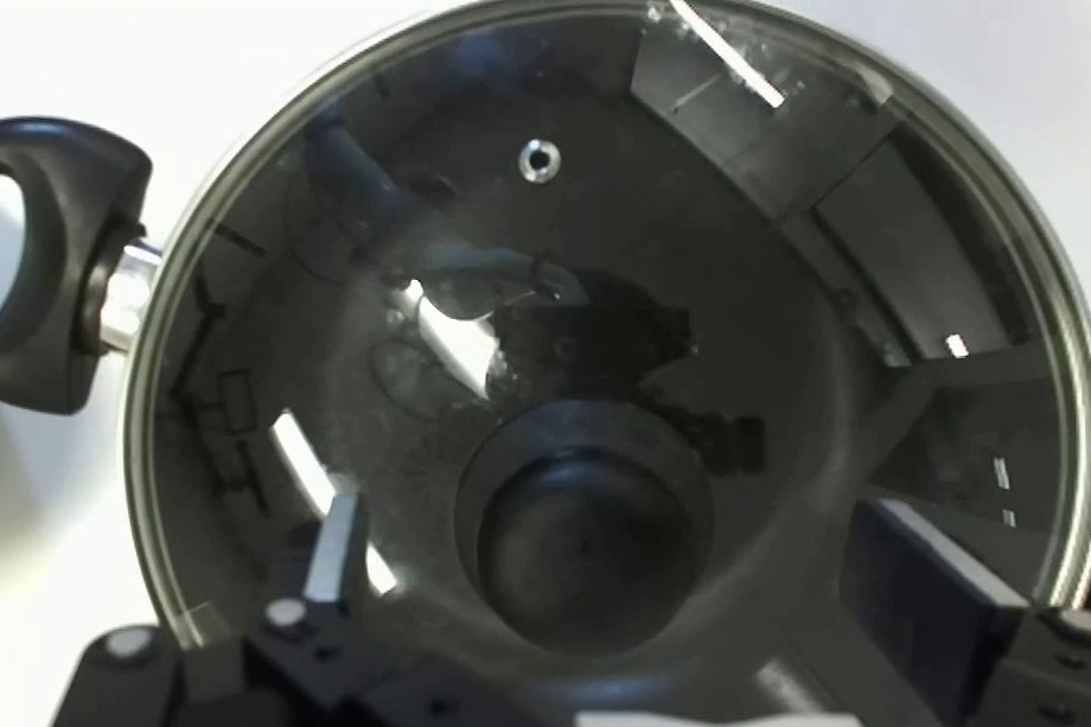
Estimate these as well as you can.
### Can you estimate how wide the knob at column 588, row 552 actually is?
Around 5.5 cm.

### How far away from the viewer does the knob at column 588, row 552 sit?
Around 17.5 cm.

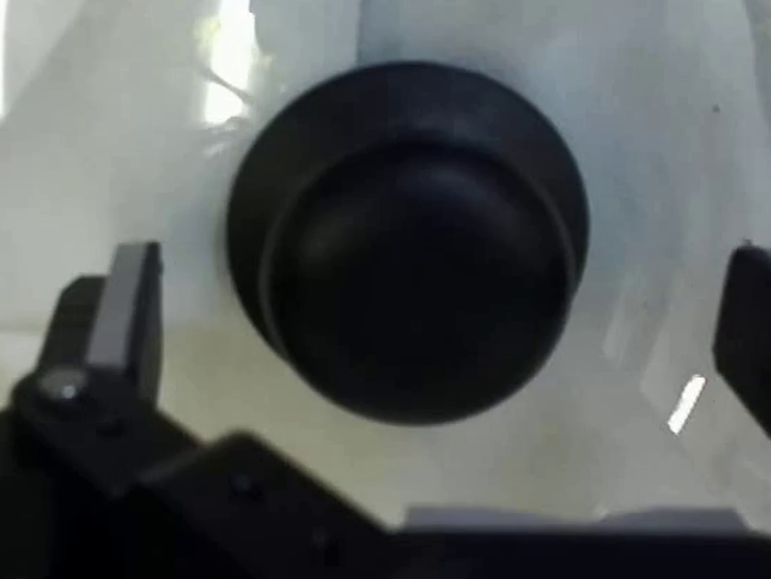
### How far away from the viewer does the knob at column 417, row 264 sit?
Around 17.7 cm.

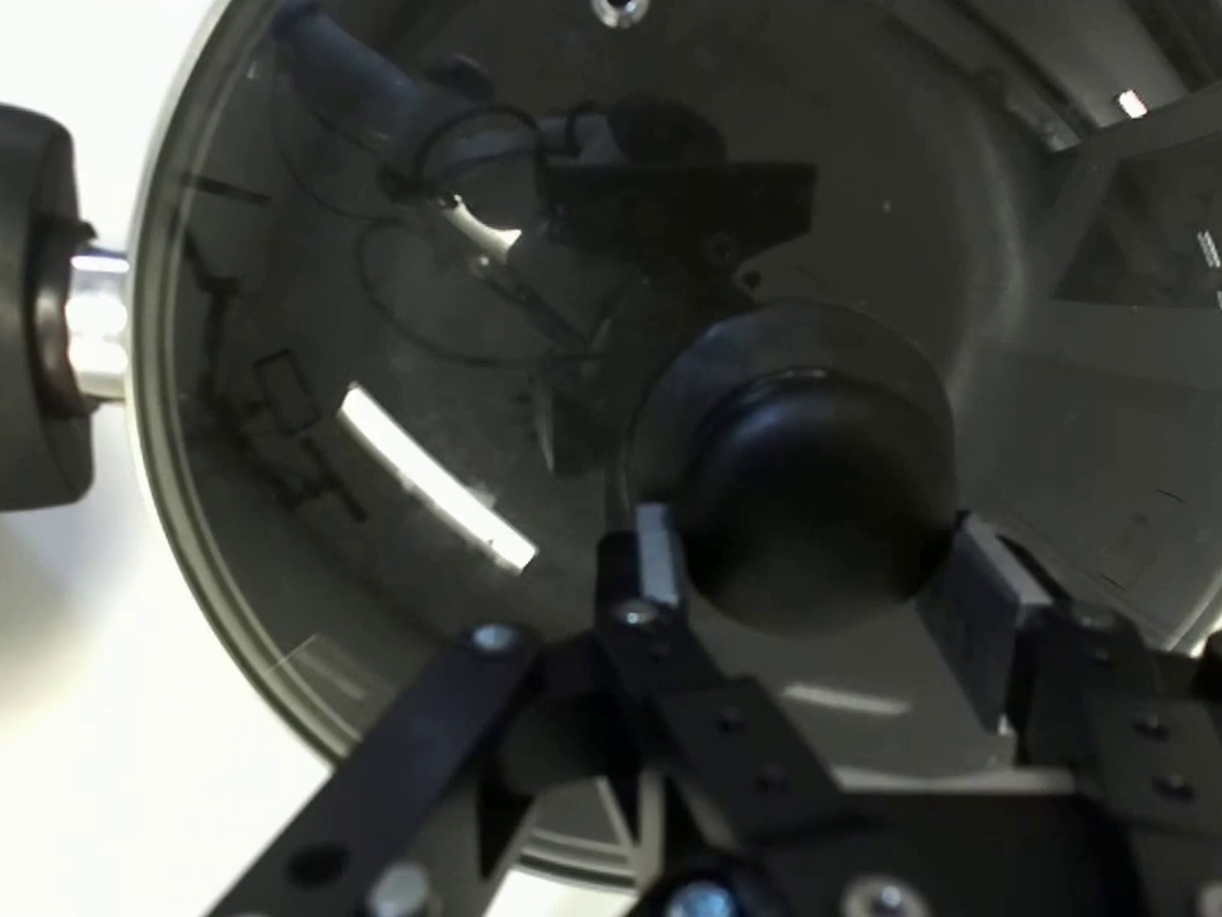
### How far away from the viewer does the dark round knob at column 812, row 485 sit?
Around 14.7 cm.

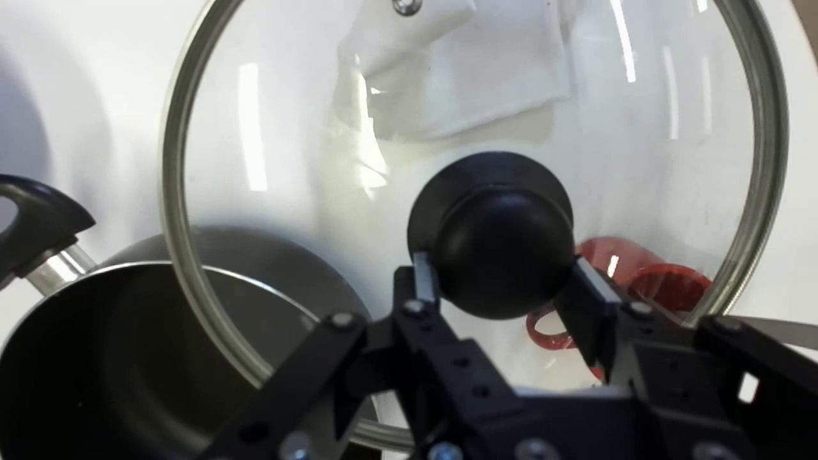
### How far away from the viewer does the dark knob at column 501, row 246 sit?
Around 14.0 cm.

